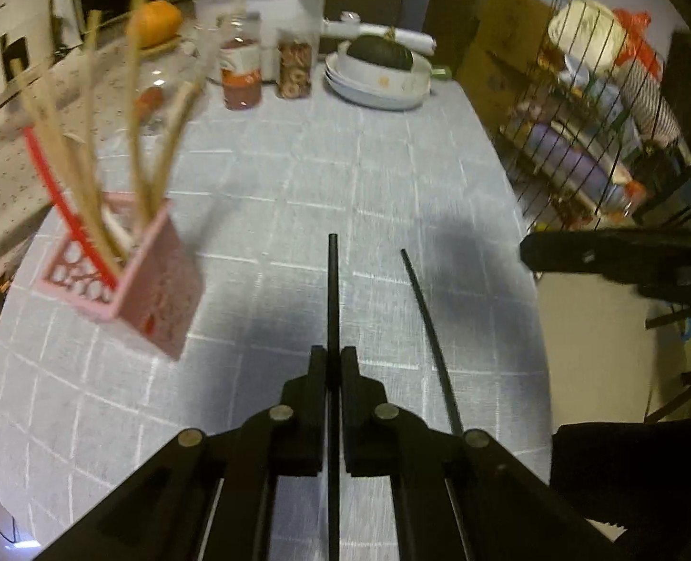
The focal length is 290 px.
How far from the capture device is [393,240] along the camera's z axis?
0.27m

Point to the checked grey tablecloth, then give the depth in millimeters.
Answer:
[392,172], 319 millimeters

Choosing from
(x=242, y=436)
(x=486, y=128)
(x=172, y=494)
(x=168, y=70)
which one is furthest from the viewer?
(x=486, y=128)

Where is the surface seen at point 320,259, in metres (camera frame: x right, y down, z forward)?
(-0.021, -0.018, 0.250)

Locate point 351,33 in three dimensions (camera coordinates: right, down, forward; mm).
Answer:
(17, -428, 372)

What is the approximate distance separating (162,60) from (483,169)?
18.26 inches

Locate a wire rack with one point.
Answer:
[598,125]

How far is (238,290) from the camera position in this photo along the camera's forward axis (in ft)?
0.74

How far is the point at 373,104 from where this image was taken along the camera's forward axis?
1.225 ft

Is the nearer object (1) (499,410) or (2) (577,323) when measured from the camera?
(1) (499,410)

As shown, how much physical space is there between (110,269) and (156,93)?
0.987 feet

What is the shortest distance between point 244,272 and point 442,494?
219mm

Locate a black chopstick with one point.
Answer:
(331,286)

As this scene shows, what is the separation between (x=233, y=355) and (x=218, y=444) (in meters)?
0.14

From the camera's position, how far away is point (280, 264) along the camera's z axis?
0.24 m

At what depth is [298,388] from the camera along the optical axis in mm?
92

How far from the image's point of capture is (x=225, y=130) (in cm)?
32.2

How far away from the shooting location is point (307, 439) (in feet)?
0.23

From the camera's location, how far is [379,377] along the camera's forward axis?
0.683 ft

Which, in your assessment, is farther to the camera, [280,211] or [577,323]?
[577,323]
